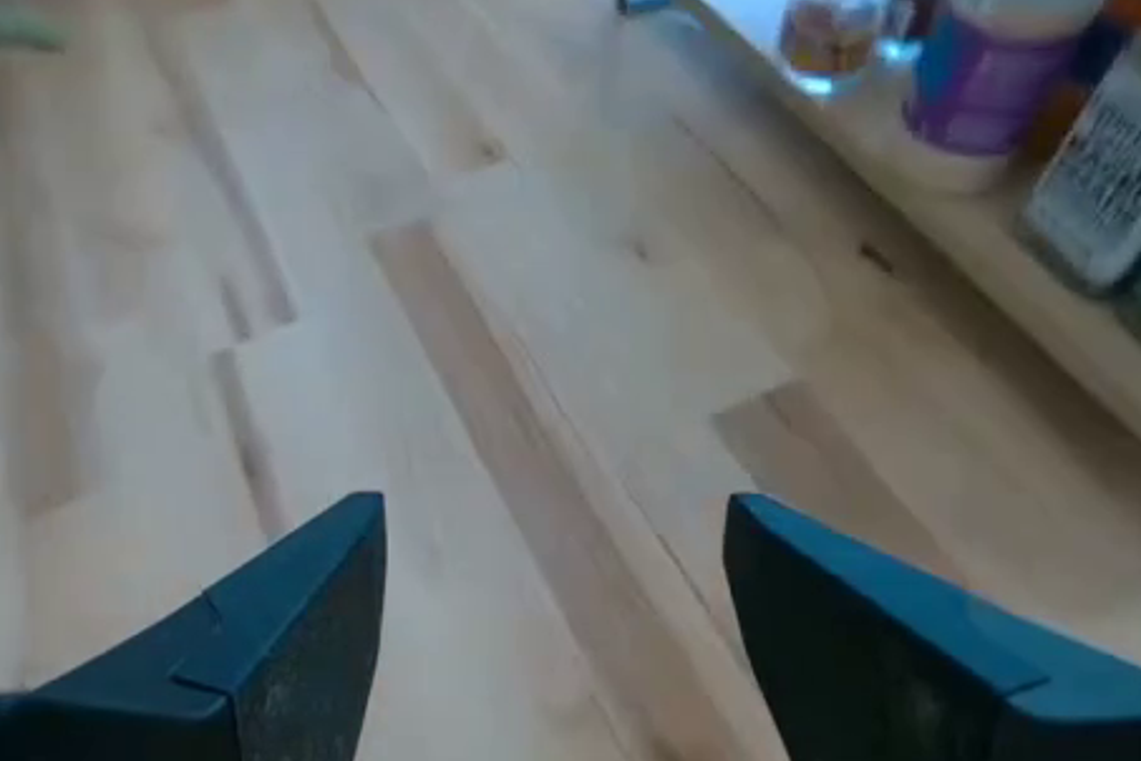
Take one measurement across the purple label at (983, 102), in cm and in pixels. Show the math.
Actual span ≈ 4.4 cm
Opposite edges: (970, 156), (1000, 38)
Span in the image = √((1000 − 970)² + (156 − 38)²) = 122 px
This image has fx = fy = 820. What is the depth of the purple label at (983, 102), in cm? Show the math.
Depth = focal length × actual span / span in the image = 820 × 4.4 / 122 = 29.6 cm
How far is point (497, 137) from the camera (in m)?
0.433
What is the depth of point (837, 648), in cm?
7.8
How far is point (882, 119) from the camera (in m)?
0.352
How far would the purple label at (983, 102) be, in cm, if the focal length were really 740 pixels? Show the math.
Depth = focal length × actual span / span in the image = 740 × 4.4 / 122 = 26.7 cm
